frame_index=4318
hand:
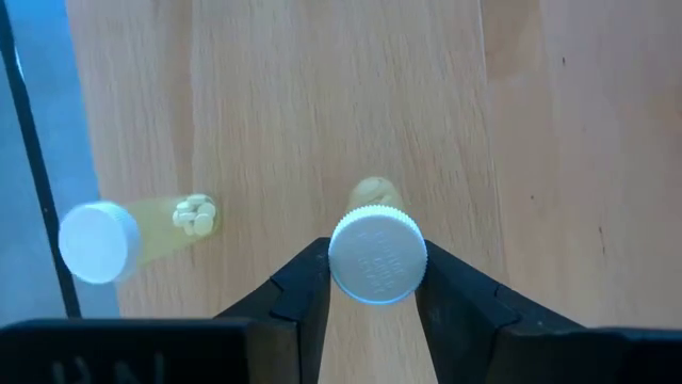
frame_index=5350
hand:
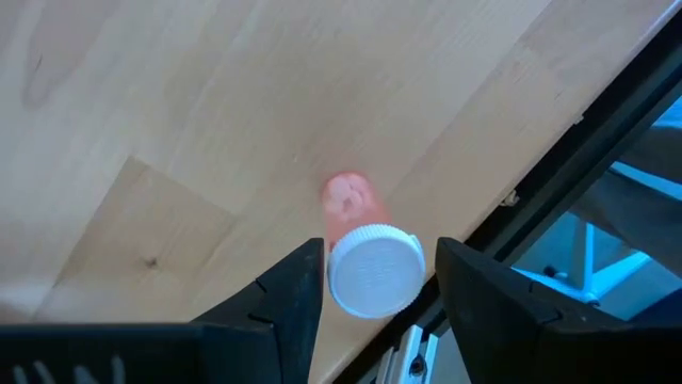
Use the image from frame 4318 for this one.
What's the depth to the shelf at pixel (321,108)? 15.9 centimeters.
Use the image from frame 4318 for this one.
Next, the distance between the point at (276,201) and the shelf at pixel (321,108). 4.9 centimeters.
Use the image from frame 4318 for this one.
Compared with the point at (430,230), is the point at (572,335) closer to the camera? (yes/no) Yes.
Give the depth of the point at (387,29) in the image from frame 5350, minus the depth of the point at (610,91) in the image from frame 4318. -13.3 centimeters.
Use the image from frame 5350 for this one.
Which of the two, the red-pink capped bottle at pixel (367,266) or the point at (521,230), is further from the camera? The point at (521,230).
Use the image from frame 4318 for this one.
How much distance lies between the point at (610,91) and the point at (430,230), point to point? 21.8 centimeters.
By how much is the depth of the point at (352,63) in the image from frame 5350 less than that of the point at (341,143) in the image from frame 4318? 2.7 centimeters.
